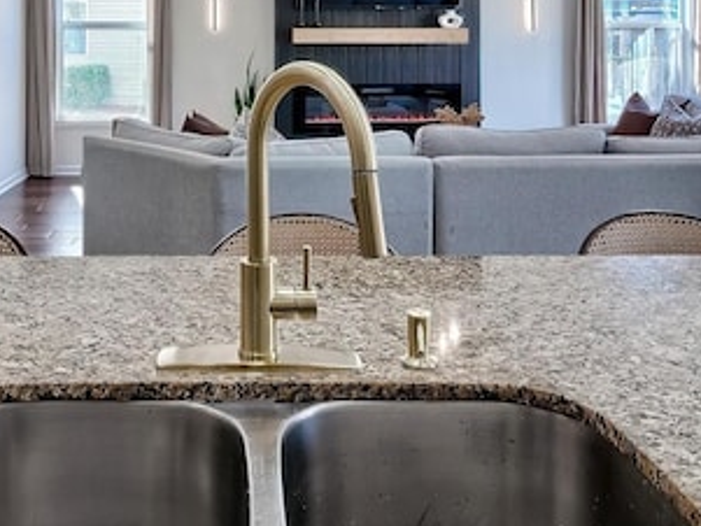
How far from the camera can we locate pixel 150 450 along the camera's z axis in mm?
909

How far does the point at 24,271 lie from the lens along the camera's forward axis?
138 centimetres

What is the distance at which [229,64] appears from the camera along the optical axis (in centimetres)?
775

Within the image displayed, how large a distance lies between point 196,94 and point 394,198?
4.79 meters

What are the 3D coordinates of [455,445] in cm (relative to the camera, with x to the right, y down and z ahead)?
(10, 18, 94)

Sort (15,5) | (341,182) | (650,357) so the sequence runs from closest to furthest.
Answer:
(650,357)
(341,182)
(15,5)

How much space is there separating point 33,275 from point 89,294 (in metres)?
0.16

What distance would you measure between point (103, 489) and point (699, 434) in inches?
21.7

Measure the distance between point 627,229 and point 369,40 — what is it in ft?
19.7

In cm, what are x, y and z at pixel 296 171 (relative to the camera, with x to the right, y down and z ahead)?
(-20, -34, 336)

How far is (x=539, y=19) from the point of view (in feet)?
26.0

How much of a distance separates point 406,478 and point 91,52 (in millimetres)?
7515

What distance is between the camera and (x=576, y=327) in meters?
1.14

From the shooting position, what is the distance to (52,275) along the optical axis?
136cm

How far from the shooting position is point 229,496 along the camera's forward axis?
2.86 ft

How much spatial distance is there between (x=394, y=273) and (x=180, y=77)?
6.72 metres

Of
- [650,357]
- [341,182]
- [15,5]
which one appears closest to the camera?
[650,357]

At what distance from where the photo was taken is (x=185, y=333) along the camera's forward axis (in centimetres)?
107

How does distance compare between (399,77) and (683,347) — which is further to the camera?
(399,77)

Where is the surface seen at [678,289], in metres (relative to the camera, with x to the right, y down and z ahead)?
(0.46, 0.03, 1.34)

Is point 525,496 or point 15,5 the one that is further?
point 15,5

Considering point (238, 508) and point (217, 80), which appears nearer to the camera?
point (238, 508)

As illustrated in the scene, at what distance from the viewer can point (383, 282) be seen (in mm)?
1361
